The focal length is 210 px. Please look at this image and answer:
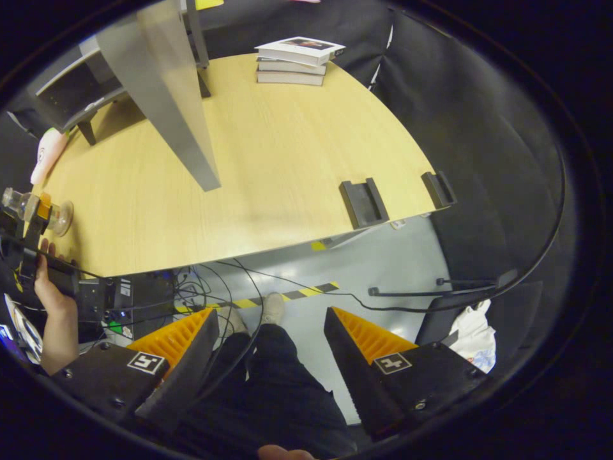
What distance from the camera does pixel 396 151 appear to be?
341 mm

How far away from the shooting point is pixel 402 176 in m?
0.32

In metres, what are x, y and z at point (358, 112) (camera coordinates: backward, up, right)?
(-0.370, 0.288, 0.126)

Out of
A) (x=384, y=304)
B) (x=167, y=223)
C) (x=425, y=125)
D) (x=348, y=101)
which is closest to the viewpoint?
(x=167, y=223)

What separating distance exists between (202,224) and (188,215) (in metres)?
0.03

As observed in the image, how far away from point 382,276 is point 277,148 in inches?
39.69

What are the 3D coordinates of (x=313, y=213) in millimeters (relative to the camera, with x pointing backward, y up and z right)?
(-284, 25, 10)

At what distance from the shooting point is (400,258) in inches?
44.21

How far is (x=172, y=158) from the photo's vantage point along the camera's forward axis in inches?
10.97

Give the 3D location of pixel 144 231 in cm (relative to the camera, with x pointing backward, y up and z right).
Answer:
(-23.9, -0.1, -24.1)

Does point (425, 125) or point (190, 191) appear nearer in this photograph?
point (190, 191)

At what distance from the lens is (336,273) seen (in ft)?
3.44

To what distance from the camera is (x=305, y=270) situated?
40.61 inches

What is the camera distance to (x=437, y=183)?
306mm

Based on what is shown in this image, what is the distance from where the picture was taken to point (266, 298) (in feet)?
3.07

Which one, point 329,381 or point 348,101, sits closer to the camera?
point 348,101

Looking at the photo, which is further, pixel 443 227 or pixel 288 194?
pixel 443 227

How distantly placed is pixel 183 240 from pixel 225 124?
26.0 centimetres

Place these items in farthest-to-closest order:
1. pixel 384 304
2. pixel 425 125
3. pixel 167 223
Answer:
pixel 384 304, pixel 425 125, pixel 167 223

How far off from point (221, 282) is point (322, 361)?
754 millimetres

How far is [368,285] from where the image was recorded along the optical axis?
1060 mm

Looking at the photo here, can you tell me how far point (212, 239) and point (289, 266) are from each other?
79.8 cm

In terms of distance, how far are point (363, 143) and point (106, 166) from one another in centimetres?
52.7
